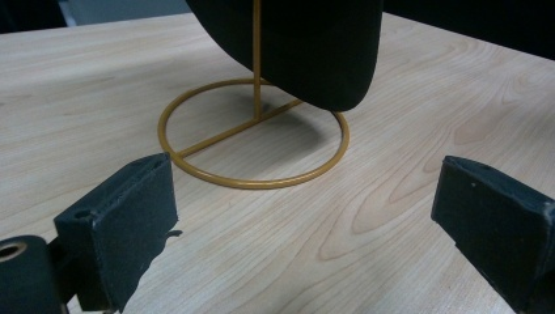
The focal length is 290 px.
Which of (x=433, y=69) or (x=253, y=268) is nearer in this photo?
(x=253, y=268)

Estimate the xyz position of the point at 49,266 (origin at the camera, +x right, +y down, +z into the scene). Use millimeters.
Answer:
(-43, 21, 53)

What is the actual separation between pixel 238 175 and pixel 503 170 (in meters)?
0.206

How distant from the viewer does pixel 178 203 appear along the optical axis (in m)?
0.175

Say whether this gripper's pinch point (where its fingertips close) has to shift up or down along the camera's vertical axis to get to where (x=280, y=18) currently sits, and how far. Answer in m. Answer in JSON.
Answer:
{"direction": "up", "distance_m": 0.098}

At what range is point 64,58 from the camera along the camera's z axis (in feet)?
1.069

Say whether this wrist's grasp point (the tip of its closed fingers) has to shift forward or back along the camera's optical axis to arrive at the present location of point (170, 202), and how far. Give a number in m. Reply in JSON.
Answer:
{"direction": "back", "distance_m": 0.025}

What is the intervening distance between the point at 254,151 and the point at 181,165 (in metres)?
0.055

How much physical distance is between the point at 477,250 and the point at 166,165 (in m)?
0.090

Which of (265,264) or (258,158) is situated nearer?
(265,264)

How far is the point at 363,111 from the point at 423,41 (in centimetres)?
30.0

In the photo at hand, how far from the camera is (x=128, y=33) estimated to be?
0.405 meters

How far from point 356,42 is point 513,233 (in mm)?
124

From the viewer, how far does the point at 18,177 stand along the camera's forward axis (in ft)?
0.598

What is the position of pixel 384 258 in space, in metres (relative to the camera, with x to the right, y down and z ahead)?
(0.058, 0.055, 0.155)

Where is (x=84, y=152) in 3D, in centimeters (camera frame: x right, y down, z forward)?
(-14.0, -0.4, 20.5)

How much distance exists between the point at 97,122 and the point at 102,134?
0.77 inches

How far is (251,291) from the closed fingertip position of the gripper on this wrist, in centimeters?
6.5

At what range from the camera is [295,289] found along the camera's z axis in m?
0.138

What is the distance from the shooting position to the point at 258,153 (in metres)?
0.217

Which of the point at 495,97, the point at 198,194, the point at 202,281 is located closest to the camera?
the point at 202,281

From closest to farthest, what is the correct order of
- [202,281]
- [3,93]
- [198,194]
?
[202,281] < [198,194] < [3,93]

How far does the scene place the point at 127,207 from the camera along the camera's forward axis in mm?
69

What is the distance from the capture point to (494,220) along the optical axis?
6.9 centimetres

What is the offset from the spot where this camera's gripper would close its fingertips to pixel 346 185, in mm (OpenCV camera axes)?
(38, 12, 84)

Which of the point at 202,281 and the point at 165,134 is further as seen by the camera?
the point at 165,134

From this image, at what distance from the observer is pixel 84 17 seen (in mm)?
1388
